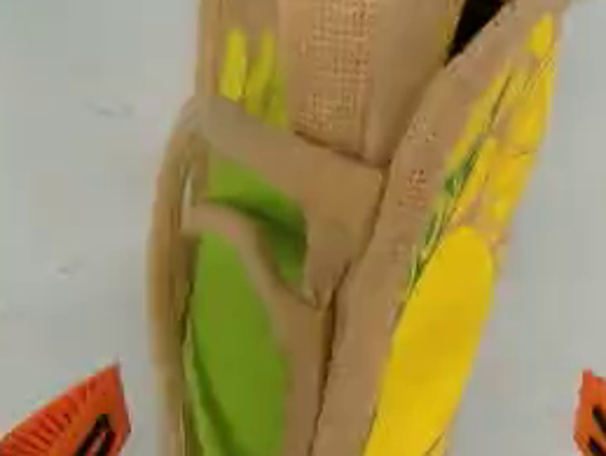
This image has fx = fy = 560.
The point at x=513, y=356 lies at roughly 43 cm from the camera.
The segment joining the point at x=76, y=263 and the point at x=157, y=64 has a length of 16 cm.
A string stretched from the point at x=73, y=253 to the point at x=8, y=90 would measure 12 cm.
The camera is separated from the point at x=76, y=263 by 43 cm.
